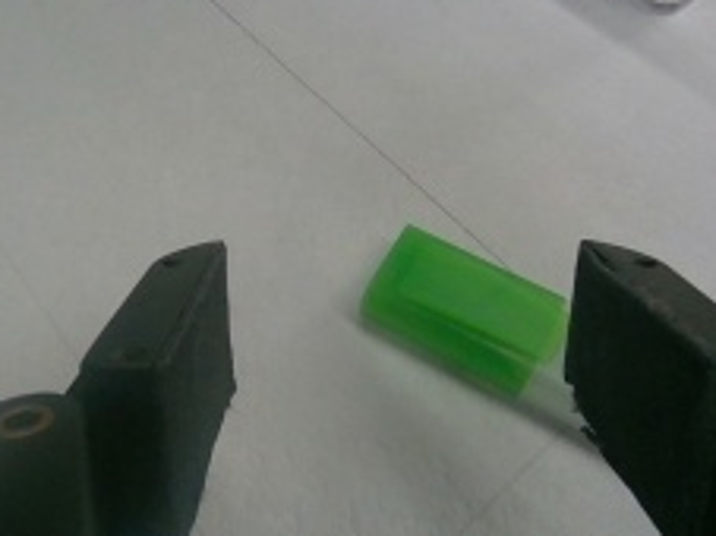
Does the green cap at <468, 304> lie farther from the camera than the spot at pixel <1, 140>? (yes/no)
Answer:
No.
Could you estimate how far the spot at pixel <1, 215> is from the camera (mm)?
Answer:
Roughly 171 millimetres from the viewpoint.
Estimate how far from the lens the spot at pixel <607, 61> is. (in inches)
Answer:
Estimated at 8.0 inches.
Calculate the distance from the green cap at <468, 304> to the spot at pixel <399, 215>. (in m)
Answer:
About 0.037 metres apart.
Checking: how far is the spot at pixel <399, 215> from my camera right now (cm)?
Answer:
The camera is 17.5 centimetres from the spot at pixel <399, 215>.
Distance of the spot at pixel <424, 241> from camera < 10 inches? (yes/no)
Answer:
Yes.
